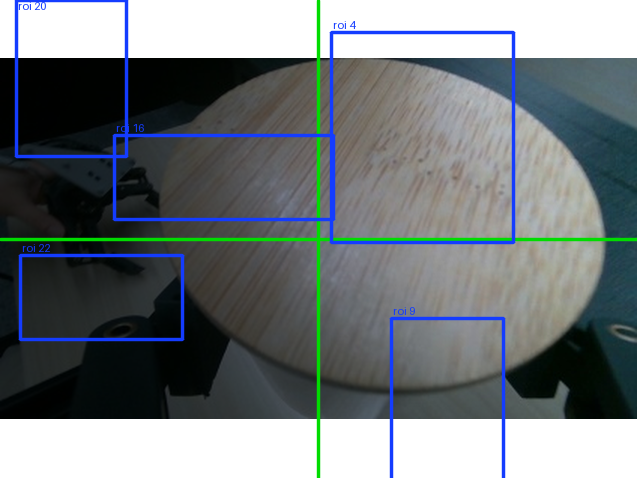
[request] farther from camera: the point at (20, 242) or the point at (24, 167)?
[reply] The point at (20, 242) is the farther one.
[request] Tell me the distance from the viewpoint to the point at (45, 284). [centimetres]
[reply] 38.9 centimeters from the camera.
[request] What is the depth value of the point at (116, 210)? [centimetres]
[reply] 46.6 centimeters from the camera.
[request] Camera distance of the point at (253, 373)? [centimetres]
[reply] Maybe 34.3 centimeters.
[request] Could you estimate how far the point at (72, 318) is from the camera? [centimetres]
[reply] 36.5 centimeters from the camera.
